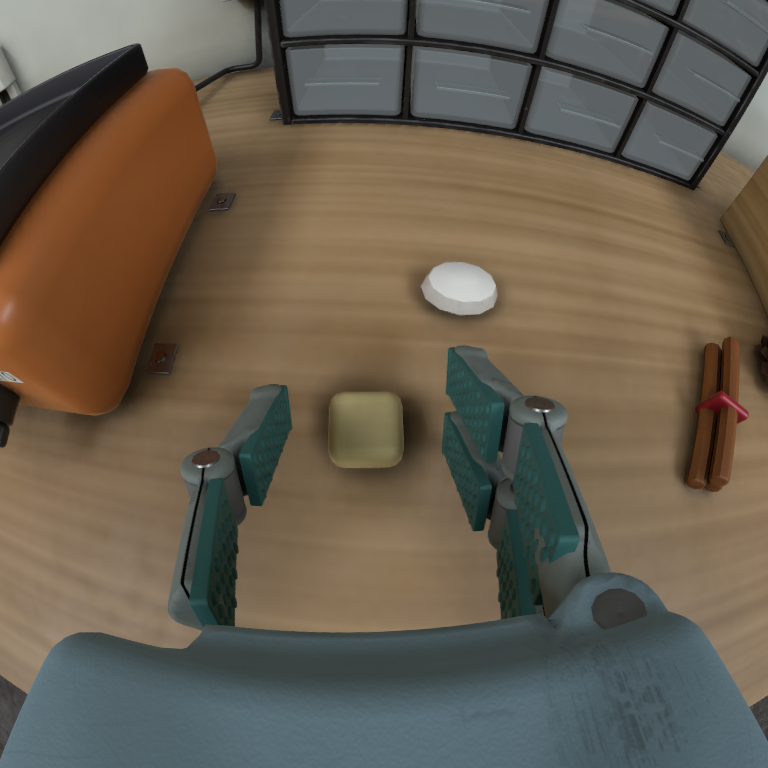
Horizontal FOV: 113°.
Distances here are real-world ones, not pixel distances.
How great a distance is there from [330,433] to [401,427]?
2.8 cm

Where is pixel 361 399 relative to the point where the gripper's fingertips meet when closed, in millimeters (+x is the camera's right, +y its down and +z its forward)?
(-4, -8, 25)

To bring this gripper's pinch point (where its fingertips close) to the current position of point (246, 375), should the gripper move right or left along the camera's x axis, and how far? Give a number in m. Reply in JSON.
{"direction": "left", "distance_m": 0.061}

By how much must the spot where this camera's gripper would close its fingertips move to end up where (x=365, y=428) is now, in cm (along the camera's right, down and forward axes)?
(-0.2, 0.3, 2.0)

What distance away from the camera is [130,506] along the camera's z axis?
15.1 cm

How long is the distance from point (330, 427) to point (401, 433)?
0.03 meters

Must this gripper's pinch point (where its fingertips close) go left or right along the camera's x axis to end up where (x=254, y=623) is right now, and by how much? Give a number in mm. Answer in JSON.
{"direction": "left", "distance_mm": 48}

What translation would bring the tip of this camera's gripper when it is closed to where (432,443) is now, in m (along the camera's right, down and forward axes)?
(0.027, 0.012, 0.038)

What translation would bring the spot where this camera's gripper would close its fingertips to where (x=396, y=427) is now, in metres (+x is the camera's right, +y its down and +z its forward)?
(0.010, 0.003, 0.021)

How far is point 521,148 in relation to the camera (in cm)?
26.5

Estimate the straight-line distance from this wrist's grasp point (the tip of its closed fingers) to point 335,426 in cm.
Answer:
2.5

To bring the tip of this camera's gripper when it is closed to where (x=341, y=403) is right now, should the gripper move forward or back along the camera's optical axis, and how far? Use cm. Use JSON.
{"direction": "forward", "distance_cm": 2.4}

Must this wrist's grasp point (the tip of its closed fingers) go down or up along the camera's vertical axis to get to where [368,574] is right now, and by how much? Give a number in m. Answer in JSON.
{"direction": "down", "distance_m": 0.063}

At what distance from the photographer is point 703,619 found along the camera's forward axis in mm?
129

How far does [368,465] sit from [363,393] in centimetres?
2.9

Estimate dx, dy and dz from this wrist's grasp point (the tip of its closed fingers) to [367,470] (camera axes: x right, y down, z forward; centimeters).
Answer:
(-0.2, 2.3, 3.3)

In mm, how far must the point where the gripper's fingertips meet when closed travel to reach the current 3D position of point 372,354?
62

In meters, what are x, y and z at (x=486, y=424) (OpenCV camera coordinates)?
(0.026, 0.010, 0.098)

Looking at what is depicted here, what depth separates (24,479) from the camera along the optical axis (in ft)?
0.49

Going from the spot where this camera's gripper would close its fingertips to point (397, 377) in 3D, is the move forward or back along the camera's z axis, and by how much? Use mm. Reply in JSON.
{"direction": "forward", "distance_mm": 51}
